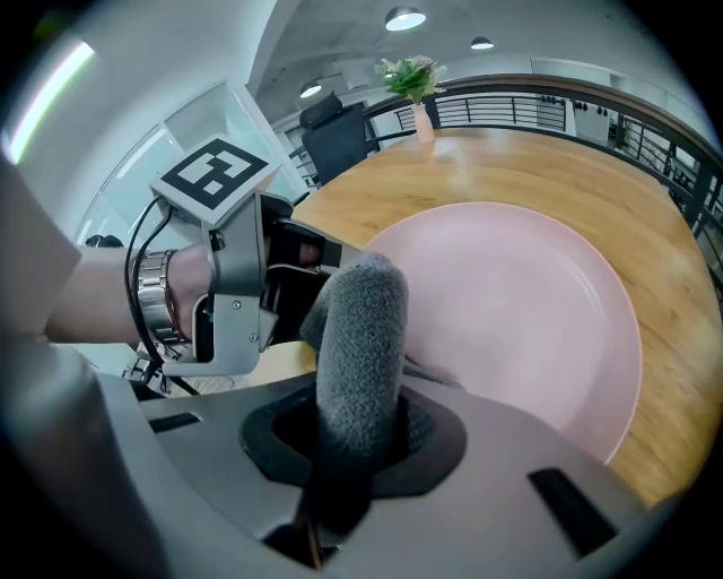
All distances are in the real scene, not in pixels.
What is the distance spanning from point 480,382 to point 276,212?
181mm

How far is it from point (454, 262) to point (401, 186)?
232 mm

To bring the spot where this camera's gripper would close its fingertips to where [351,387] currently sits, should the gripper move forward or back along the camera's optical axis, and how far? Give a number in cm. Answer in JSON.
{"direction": "back", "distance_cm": 5.0}

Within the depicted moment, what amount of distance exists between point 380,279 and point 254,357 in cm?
8.8

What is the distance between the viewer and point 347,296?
7.5 centimetres

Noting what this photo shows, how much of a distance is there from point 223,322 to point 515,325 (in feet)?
0.67

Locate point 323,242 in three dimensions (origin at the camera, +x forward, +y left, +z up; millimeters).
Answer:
(119, 27, 31)

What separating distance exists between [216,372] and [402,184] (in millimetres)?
386

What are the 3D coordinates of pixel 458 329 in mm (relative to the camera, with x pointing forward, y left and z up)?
(128, -80, -36)

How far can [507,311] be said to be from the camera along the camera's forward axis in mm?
114

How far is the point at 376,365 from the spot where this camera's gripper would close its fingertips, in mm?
53

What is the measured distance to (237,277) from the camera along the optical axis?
7.8 cm

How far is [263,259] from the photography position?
0.08 meters

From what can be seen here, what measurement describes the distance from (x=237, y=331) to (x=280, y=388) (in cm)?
4.4

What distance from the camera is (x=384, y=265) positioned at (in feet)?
0.26

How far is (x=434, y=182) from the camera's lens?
27.4cm

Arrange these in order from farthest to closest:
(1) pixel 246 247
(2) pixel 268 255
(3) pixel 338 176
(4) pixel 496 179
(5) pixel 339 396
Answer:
(3) pixel 338 176
(4) pixel 496 179
(2) pixel 268 255
(1) pixel 246 247
(5) pixel 339 396

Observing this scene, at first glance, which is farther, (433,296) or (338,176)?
(338,176)

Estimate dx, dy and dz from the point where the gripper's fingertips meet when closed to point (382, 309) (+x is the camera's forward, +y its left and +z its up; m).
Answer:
(-0.038, -0.016, 0.043)

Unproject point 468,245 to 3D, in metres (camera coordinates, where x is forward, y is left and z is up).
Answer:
(0.158, -0.112, 0.041)

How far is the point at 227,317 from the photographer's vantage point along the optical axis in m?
0.08

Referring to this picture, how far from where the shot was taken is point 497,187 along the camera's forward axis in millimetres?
206

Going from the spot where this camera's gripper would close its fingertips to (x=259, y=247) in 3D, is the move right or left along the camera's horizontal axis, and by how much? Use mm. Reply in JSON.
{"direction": "left", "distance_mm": 47}

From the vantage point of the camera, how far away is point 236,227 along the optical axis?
77 millimetres

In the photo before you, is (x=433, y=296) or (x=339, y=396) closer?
(x=339, y=396)

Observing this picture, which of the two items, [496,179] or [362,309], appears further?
[496,179]

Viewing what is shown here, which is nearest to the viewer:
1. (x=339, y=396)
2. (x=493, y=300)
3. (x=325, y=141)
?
(x=339, y=396)
